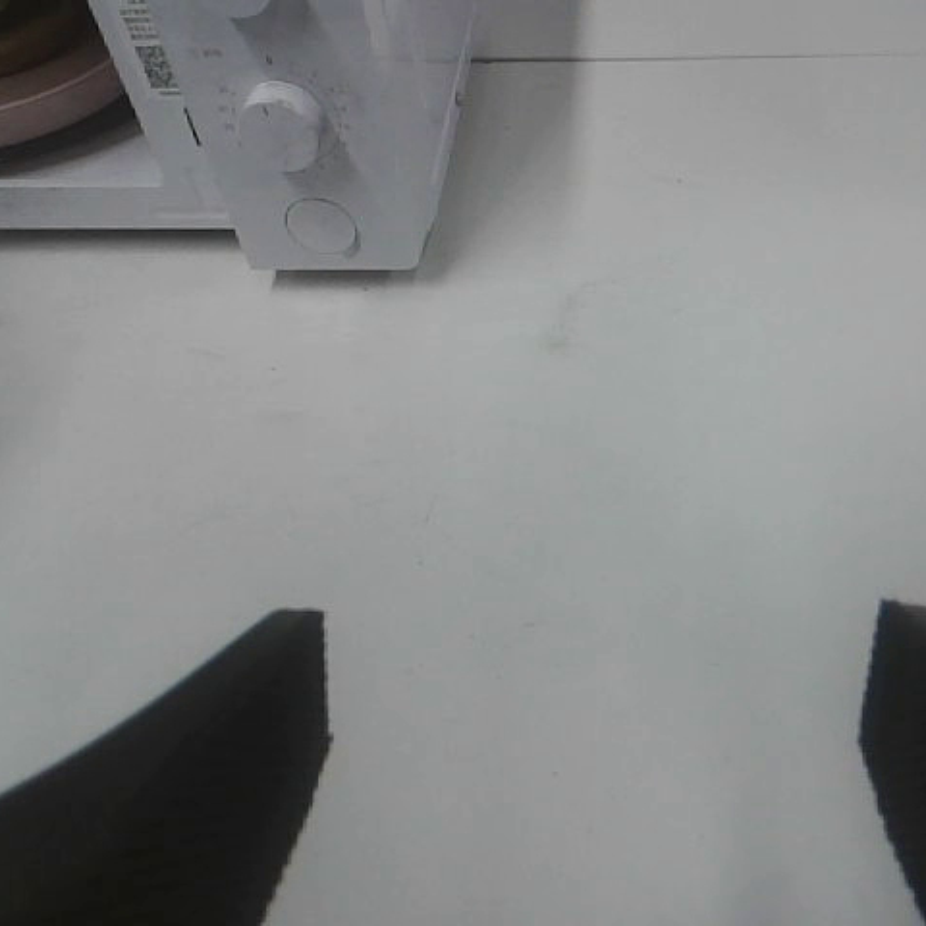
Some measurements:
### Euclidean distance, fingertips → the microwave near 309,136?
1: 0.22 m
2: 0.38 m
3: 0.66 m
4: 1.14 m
2: 0.38 m

